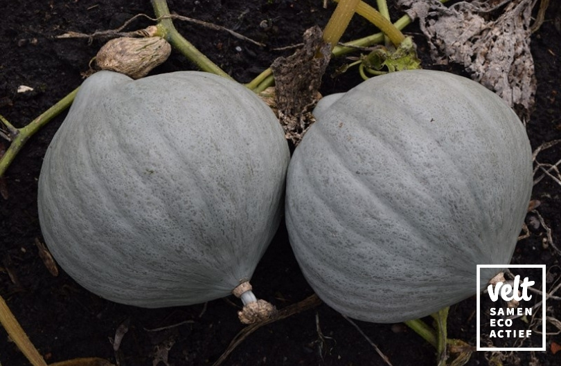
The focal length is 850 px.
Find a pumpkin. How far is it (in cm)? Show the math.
Position in the image: (408, 194)
Edge pixels: (321, 296), (493, 95)
Size in pixels = sqrt((493 - 321)**2 + (296 - 95)**2) = 265 px
Actual size ~ 25.0 cm
Distance = focal length * actual size / size in pixels = 850 * 25.0 / 265 = 80.2 cm
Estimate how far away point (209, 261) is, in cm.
82.3
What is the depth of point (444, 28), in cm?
103.4
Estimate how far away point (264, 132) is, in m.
0.837
